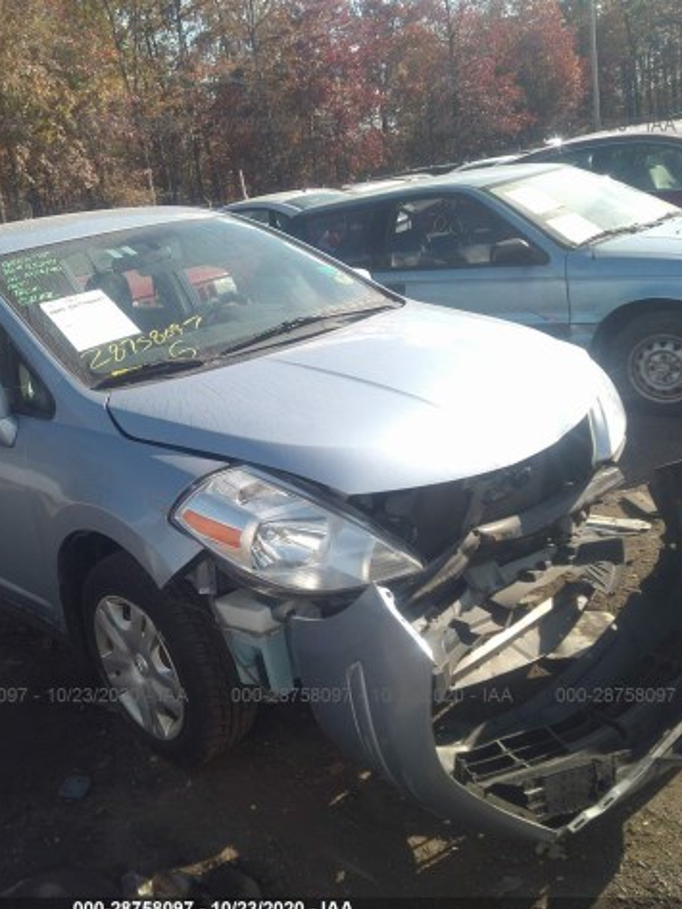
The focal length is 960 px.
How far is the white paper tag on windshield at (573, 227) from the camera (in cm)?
642.6
